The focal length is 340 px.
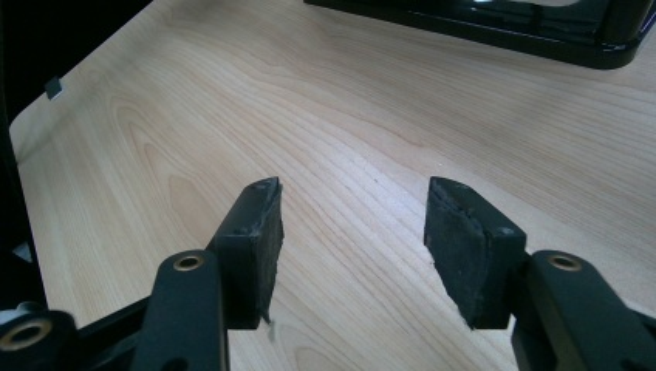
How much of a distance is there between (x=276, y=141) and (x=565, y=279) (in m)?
0.21

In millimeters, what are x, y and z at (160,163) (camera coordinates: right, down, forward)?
(-141, -19, 283)

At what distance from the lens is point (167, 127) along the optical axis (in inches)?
11.99

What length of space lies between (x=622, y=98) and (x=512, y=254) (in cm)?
16.6

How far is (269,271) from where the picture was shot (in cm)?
8.3

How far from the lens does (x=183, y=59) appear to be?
356 mm

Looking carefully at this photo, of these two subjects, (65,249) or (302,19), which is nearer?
(65,249)

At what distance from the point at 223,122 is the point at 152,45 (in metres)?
0.21

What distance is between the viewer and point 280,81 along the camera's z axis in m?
0.28

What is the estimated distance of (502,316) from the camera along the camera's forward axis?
2.99 inches

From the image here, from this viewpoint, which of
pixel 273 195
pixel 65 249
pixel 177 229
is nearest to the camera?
pixel 273 195

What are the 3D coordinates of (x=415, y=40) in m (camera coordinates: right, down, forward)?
(0.065, -0.107, 0.248)

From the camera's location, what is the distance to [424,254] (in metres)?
0.17

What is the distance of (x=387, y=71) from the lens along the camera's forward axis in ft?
0.80

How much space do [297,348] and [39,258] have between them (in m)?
0.25

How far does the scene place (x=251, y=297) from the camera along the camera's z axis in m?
0.07

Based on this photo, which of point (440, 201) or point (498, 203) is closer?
point (440, 201)

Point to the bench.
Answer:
[232, 101]
